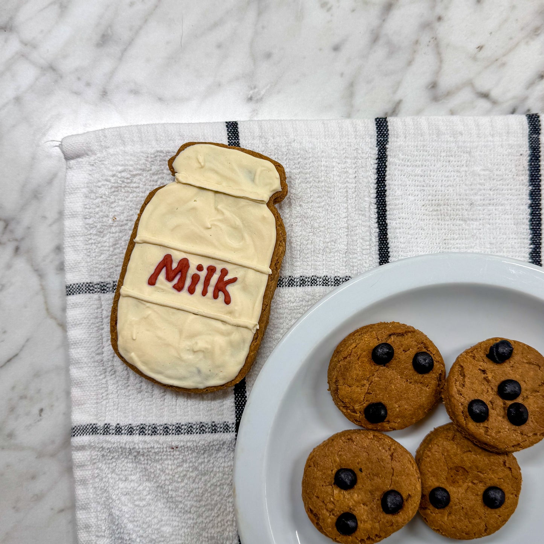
The decorated sugar cookie located at (202, 268) has a depth from the camera of 295mm.
The round cookie located at (386, 376) sits 275mm from the camera.
The picture puts the surface at (80, 148) at a depth of 317mm.
The depth of the surface at (72, 172) is 318mm.
In this image, the depth of the surface at (402, 130) is roughly 316mm.
A string stretched from the round cookie located at (386, 376) to the decorated sugar cookie located at (202, 268) would measure 99mm.
The surface at (526, 156) has a depth from the camera of 316mm.
